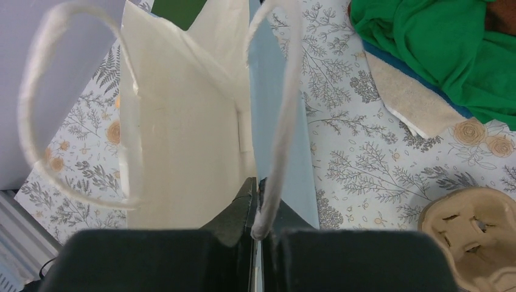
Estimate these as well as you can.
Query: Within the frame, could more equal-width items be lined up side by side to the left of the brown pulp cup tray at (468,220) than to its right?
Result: yes
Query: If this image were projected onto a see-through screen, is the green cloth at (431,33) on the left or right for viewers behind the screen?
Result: left
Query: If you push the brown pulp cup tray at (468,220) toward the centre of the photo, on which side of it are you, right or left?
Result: right
